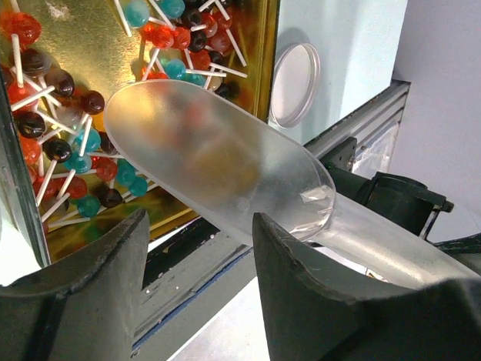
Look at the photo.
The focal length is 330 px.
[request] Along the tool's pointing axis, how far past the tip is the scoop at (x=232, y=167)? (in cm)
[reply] Around 2.9cm to go.
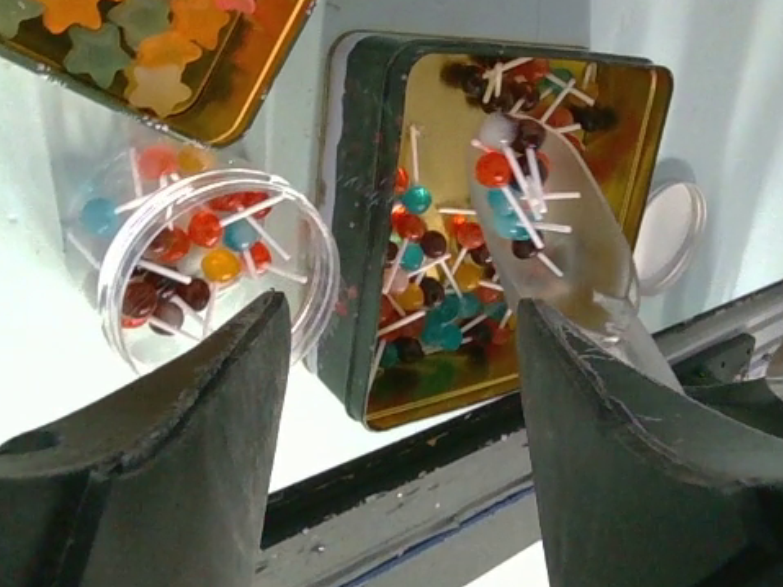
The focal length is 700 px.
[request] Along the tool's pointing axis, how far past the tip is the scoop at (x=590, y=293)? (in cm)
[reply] Around 8.3cm to go.
